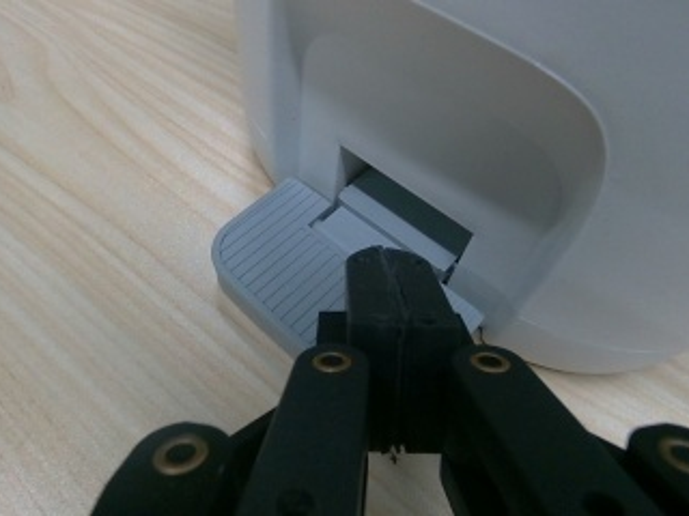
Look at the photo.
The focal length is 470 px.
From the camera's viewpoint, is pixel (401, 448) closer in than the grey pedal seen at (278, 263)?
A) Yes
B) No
A
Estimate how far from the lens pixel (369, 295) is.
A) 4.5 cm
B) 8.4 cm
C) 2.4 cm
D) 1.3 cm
B
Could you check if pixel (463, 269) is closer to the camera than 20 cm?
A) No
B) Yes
B
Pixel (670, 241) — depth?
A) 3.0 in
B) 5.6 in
A
